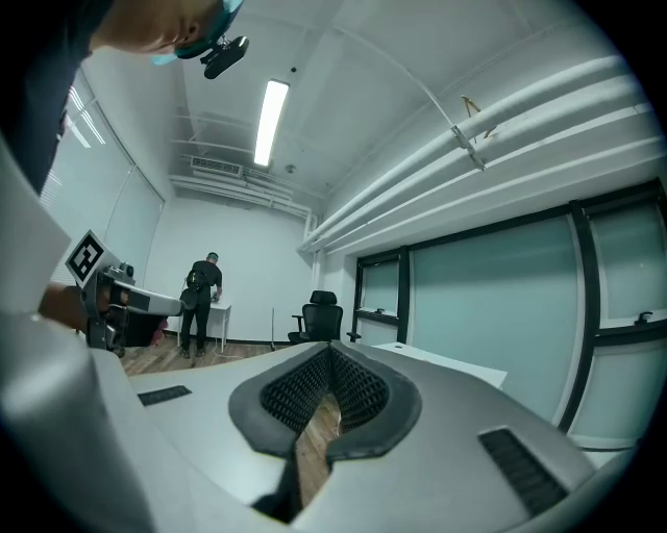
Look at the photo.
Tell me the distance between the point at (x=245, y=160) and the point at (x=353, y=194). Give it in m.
2.09 m.
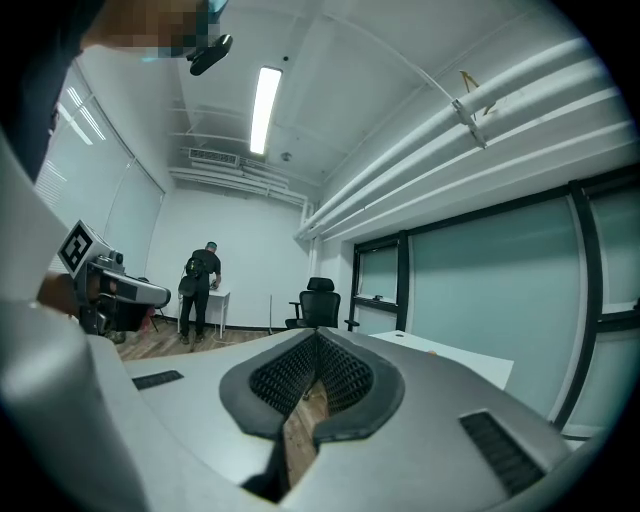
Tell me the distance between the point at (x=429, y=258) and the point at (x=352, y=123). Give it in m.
2.05 m.
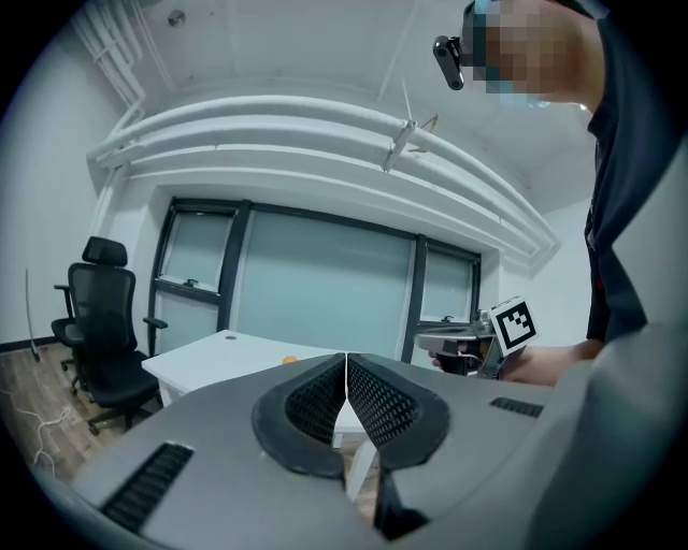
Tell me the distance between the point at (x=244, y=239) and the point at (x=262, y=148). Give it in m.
0.77 m.
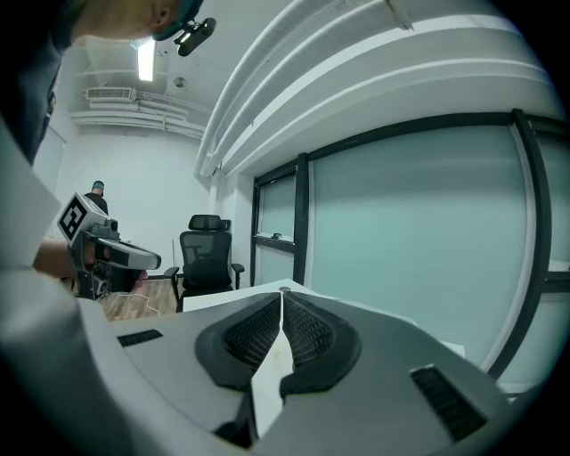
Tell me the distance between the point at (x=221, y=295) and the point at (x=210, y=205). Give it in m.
1.90 m.
